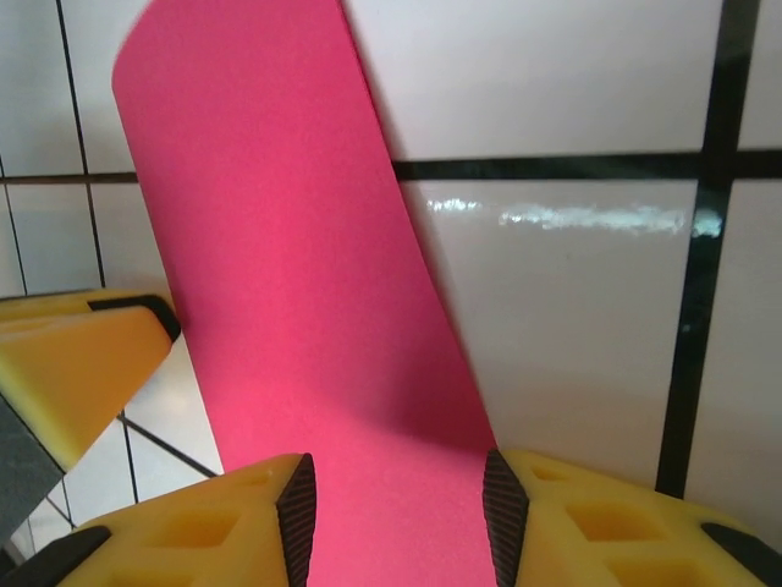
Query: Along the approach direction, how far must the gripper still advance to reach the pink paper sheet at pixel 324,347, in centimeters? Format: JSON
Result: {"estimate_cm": 3.0}
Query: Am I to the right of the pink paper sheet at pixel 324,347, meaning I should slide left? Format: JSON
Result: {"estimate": true}
